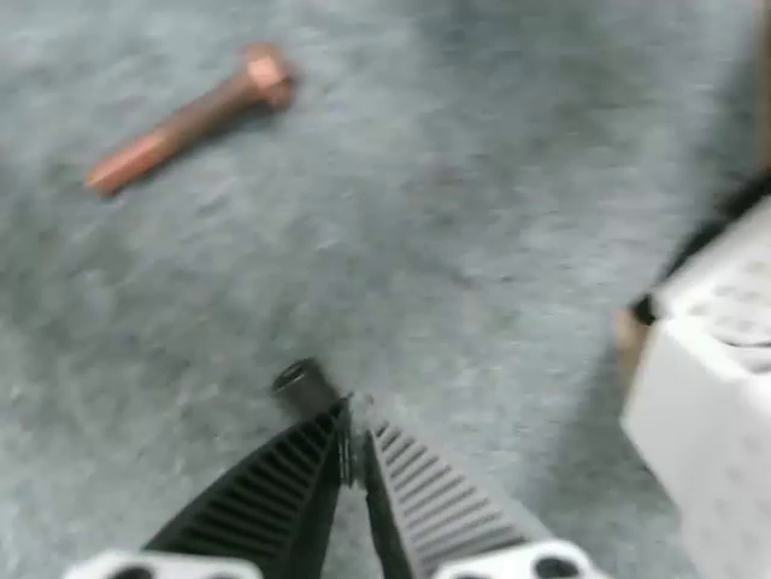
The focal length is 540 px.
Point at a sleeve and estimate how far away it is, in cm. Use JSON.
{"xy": [302, 384], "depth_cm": 20.8}
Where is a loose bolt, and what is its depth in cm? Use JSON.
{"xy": [194, 117], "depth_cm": 17.2}
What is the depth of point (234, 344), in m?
0.21
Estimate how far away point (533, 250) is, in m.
0.19
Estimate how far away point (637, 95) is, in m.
0.17
